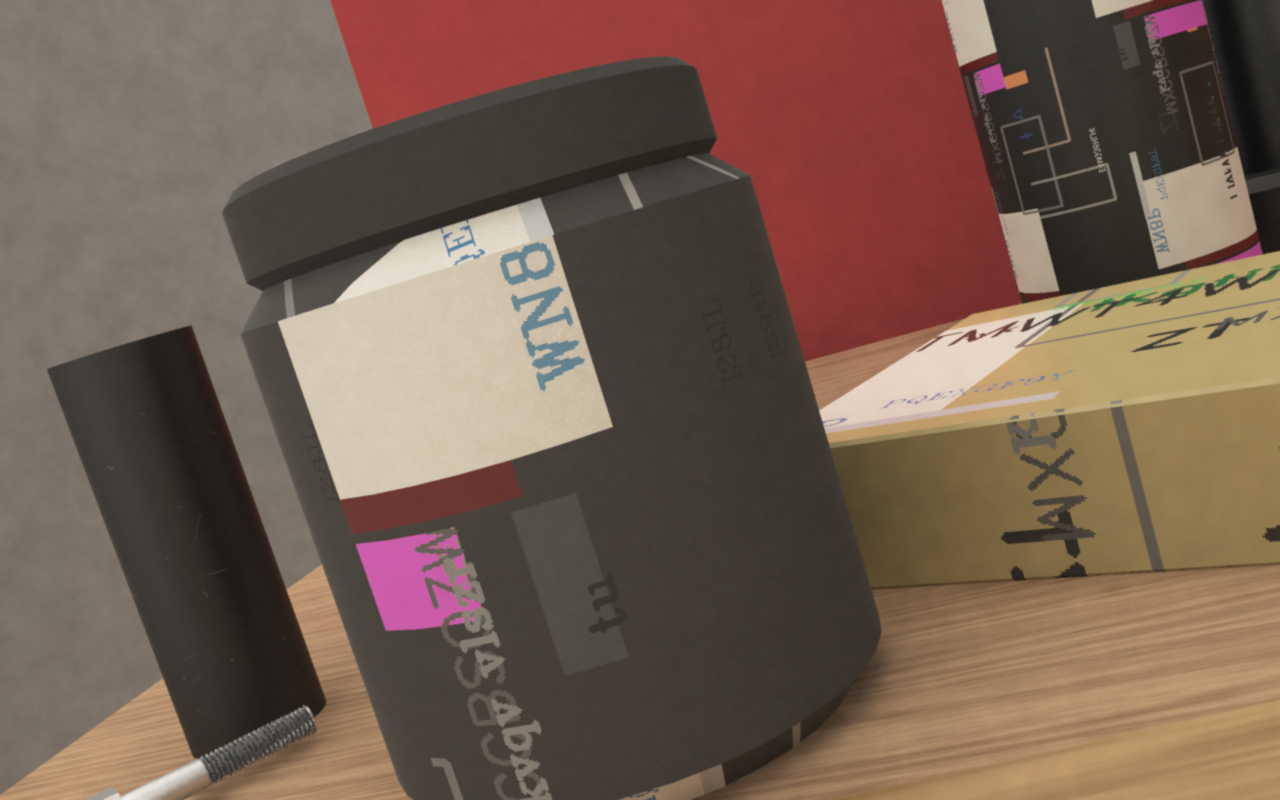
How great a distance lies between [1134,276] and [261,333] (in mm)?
246

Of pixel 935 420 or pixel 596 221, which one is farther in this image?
pixel 935 420

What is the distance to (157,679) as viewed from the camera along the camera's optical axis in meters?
2.34

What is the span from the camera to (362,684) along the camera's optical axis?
281 millimetres

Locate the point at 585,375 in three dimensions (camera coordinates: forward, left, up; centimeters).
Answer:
(16.5, 0.7, 0.3)

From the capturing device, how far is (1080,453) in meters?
0.21

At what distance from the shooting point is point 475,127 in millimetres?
163

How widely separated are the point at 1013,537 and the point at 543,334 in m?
0.10

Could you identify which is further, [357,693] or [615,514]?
[357,693]

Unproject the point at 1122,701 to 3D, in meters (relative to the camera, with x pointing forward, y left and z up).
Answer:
(0.168, -0.064, -0.040)

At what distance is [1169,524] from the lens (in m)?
0.20

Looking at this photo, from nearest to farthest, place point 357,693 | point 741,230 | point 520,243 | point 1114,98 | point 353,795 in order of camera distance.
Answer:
point 520,243
point 741,230
point 353,795
point 357,693
point 1114,98

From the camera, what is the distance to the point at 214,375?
2.40 m

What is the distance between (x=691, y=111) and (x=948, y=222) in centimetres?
38.7

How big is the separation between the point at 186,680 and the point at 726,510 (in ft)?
0.46

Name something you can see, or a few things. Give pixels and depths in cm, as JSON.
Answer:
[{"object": "jar", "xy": [556, 441], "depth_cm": 16.5}]

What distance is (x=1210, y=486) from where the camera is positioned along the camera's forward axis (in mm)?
197

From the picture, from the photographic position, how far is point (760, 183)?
0.56m
